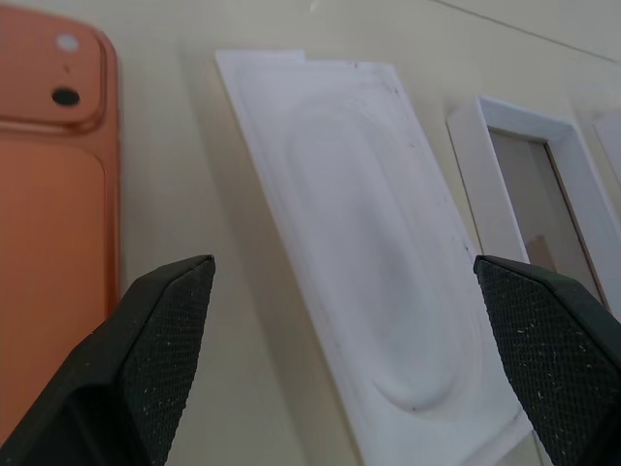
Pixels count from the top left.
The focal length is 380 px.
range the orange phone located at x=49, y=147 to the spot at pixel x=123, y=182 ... 0.021 m
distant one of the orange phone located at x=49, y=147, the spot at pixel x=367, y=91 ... the spot at pixel x=367, y=91
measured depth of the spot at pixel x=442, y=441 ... 0.136 m
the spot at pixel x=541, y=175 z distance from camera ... 0.252 m
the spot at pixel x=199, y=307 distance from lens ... 0.088 m
